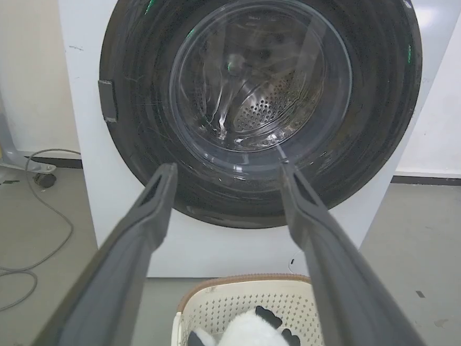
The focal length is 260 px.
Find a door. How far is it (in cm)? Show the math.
Position in the image: (373, 77)
Edge pixels: (101, 100), (415, 100)
Size in pixels = 415 − 101 = 314 px
Physical size ≈ 48.4 cm
Distance from the camera = focal length × physical size / size in pixels = 260 × 48.4 / 314 = 40.1 cm
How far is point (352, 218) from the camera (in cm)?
57.3
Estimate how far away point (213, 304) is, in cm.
50.5
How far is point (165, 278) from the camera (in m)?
0.65
